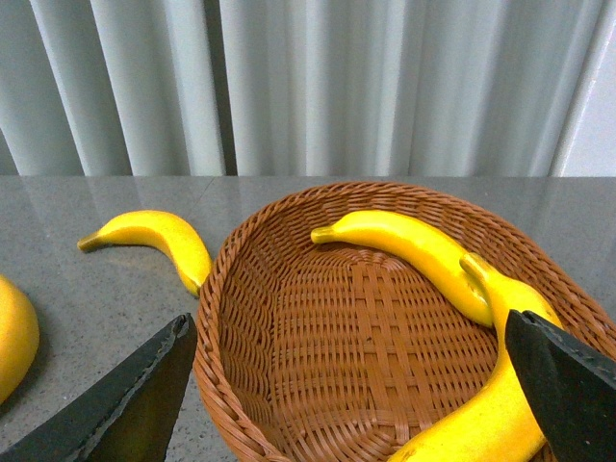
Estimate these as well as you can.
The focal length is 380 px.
Between point (575, 307) and point (368, 251), the one more in the foreground is point (575, 307).
The depth of point (137, 45) is 55.5 centimeters.
The range from the camera to point (187, 259) is 35.8 centimeters.
The distance from the camera to point (453, 187) minus the distance to point (63, 272) comes out to 20.4 centimeters.
The depth at point (481, 113) is 58.8 centimeters.
The straight-line distance between point (63, 272) and point (481, 113) is 60.2 centimeters.
